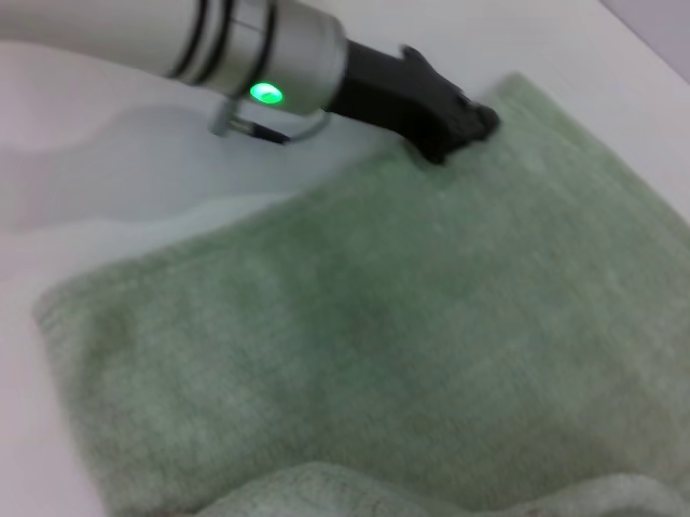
Operator: Range to the surface at (486, 135)?
Robot: ~435 millimeters
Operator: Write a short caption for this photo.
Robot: Robot arm reaching over a green cloth
Operator: Is the distance from the camera to the surface at (501, 59) smaller than the distance from the camera to the surface at (126, 349)?
Robot: no
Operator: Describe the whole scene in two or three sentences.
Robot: A green, fuzzy cloth is spread over a white surface, with raised folds along the bottom of the view. A pale robot arm with dark bands, a glowing green light and a black end reaches in from the upper left, over the cloth's edge. The picture is somewhat blurry.
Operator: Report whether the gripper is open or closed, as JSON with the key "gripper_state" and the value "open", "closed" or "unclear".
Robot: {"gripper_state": "unclear"}
Operator: Estimate the camera's range to the towel at (410, 323).
Robot: ~373 millimeters
